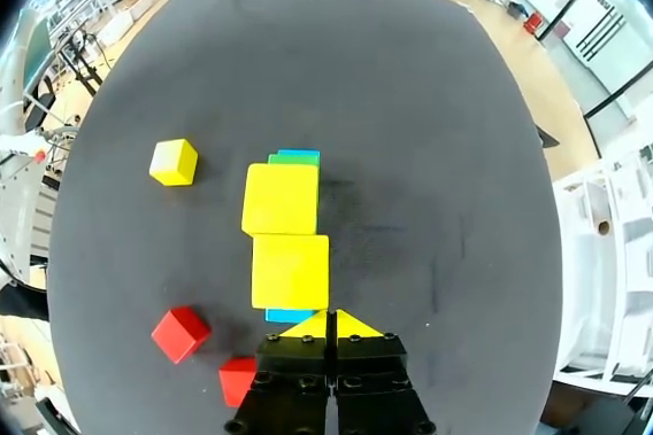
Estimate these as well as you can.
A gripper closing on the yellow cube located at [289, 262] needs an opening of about 1.2 in.
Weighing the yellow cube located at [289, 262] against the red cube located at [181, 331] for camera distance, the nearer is the yellow cube.
